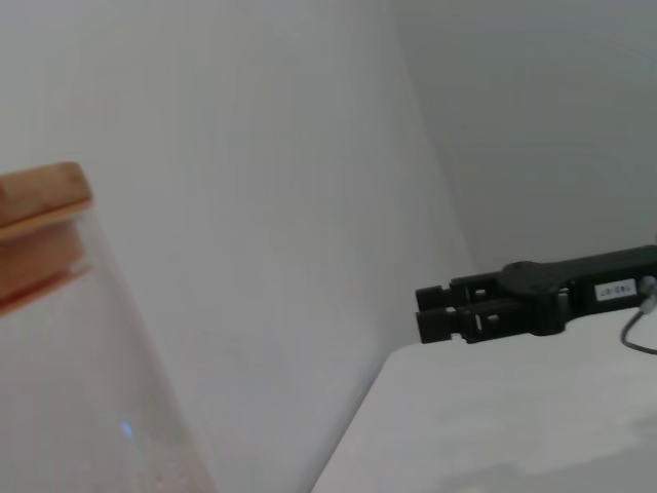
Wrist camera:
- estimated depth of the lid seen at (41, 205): 16.9 cm
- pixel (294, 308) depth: 62.3 cm
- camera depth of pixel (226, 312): 53.0 cm
